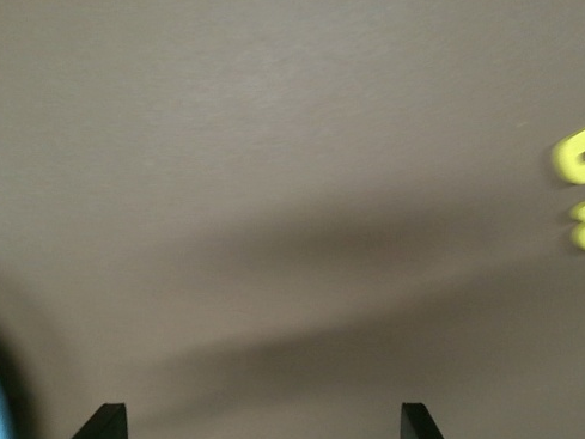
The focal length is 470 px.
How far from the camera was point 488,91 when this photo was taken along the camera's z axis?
213 millimetres

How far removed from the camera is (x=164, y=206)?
230mm

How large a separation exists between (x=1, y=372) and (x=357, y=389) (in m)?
0.192

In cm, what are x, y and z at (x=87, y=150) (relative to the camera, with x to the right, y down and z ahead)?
(-10.0, -3.4, 22.9)

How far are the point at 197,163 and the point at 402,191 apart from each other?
3.91 inches

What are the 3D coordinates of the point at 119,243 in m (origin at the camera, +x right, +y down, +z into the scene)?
(-0.088, 0.012, 0.234)

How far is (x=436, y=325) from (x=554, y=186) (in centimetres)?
8.7

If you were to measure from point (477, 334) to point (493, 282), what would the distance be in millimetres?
27

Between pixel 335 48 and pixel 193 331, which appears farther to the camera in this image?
pixel 193 331

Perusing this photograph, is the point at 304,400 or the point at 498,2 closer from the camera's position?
the point at 498,2

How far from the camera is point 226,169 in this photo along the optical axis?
0.226m

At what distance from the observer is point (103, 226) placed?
0.234 meters

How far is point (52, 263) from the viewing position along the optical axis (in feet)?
0.781

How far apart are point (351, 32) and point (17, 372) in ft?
0.806

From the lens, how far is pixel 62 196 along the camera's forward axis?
0.764 feet

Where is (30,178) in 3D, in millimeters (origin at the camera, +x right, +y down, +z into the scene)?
(-131, -20, 233)

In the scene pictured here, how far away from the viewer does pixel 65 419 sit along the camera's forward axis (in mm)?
249

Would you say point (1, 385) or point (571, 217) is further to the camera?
point (1, 385)

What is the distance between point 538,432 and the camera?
0.233m

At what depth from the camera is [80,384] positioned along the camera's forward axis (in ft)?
0.806

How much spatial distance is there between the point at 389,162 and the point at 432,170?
21 mm
